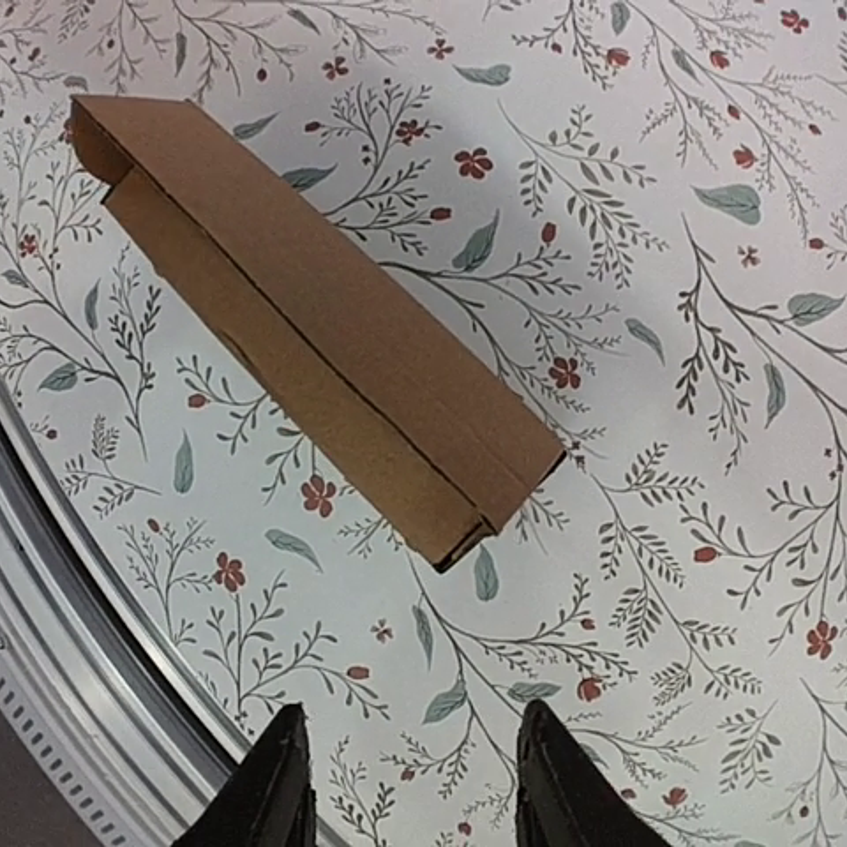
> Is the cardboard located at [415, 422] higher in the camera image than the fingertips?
Yes.
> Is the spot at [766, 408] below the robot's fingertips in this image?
No.
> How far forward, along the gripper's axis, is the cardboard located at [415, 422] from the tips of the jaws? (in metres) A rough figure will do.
Around 0.06 m.
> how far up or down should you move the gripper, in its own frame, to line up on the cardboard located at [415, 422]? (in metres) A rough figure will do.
Up by 0.03 m.
